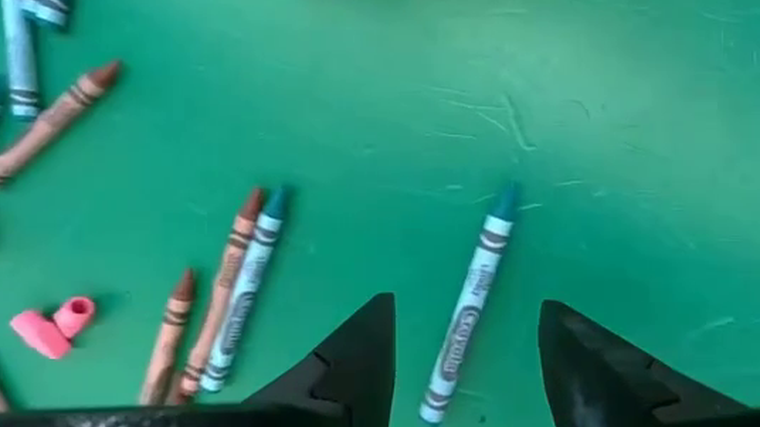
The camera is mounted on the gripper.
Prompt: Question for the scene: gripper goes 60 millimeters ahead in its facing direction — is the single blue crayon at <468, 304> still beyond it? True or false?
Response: False

